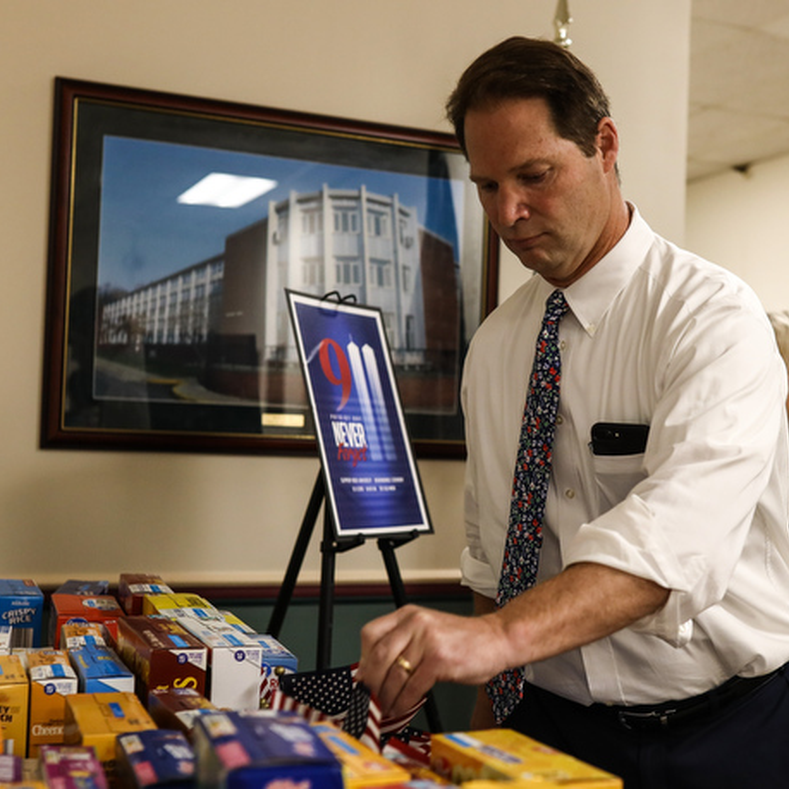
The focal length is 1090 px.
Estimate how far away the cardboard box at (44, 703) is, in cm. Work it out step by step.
Edge pixels: (45, 649), (56, 744)
True size ≈ 11.5 cm
Apparent size = √((56 − 45)² + (744 − 649)²) = 96 px
Depth = focal length × true size / apparent size = 1090 × 11.5 / 96 = 130.6 cm
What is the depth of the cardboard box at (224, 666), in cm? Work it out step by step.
Edge pixels: (177, 617), (257, 709)
True size ≈ 16.0 cm
Apparent size = √((257 − 177)² + (709 − 617)²) = 122 px
Depth = focal length × true size / apparent size = 1090 × 16.0 / 122 = 143.0 cm
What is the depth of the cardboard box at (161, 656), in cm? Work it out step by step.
Edge pixels: (117, 653), (207, 653)
True size ≈ 11.5 cm
Apparent size = 207 − 117 = 90 px
Depth = focal length × true size / apparent size = 1090 × 11.5 / 90 = 139.3 cm
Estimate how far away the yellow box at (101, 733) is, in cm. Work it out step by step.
Edge pixels: (66, 697), (156, 728)
True size ≈ 10.4 cm
Apparent size = √((156 − 66)² + (728 − 697)²) = 95 px
Depth = focal length × true size / apparent size = 1090 × 10.4 / 95 = 119.3 cm
